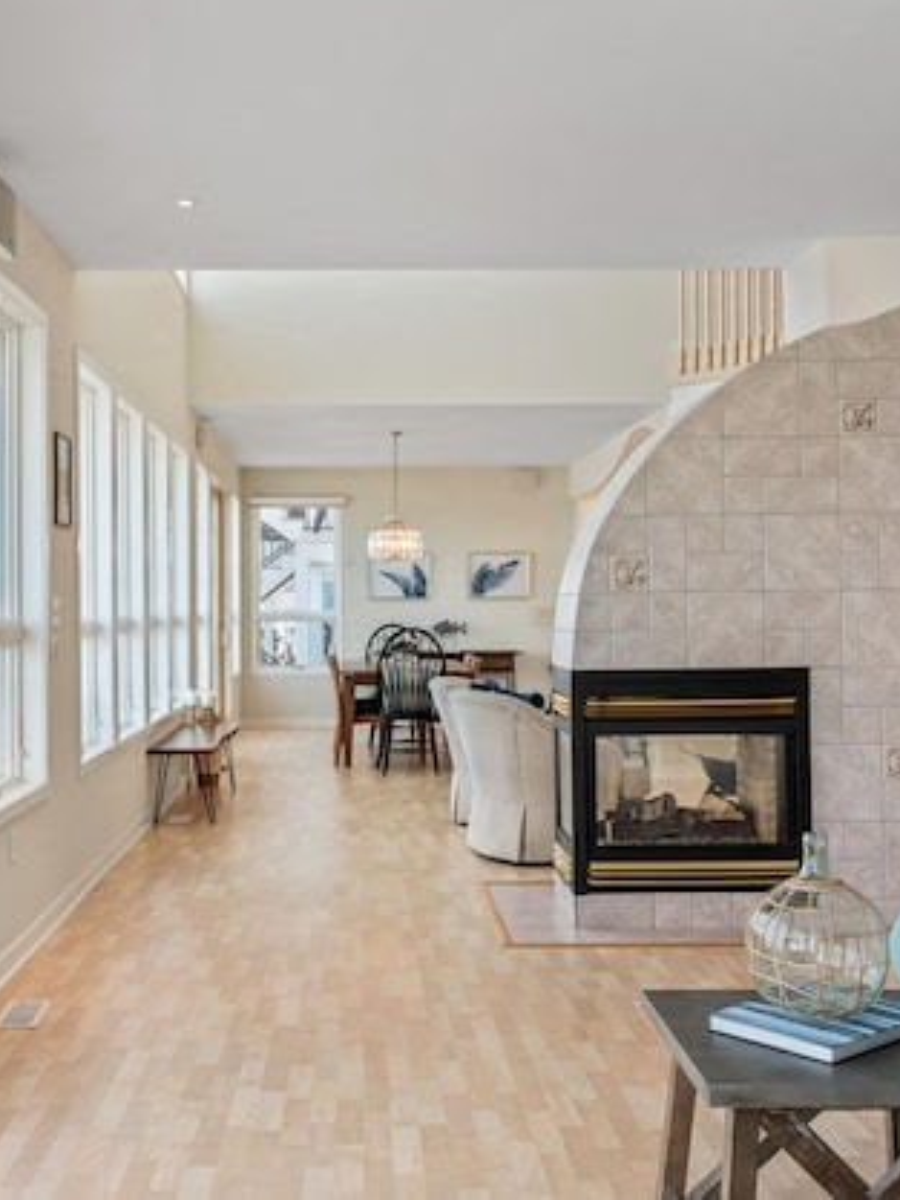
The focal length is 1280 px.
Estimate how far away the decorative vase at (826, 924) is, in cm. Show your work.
Edges: (813, 832), (813, 1015)
Actual size ≈ 28.3 cm
Size in the image = 1015 - 832 = 183 px
Depth = focal length · actual size / size in the image = 1280 · 28.3 / 183 = 197.9 cm
